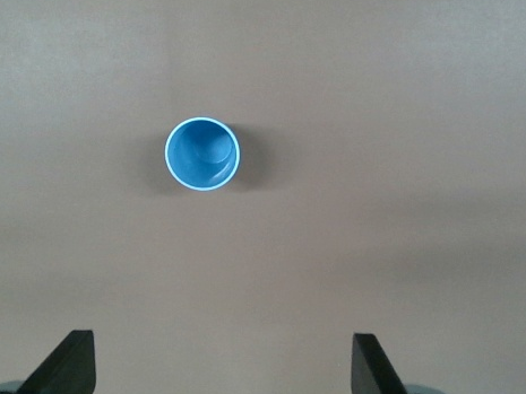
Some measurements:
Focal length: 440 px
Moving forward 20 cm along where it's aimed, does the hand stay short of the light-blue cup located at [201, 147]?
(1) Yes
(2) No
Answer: (1)
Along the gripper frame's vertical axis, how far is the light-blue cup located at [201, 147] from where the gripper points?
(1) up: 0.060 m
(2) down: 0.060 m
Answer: (1)
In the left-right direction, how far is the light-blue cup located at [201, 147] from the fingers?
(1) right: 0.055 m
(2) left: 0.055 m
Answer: (2)
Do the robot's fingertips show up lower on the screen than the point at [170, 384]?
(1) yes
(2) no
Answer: (2)
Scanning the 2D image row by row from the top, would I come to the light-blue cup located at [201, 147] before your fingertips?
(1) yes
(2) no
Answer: (1)
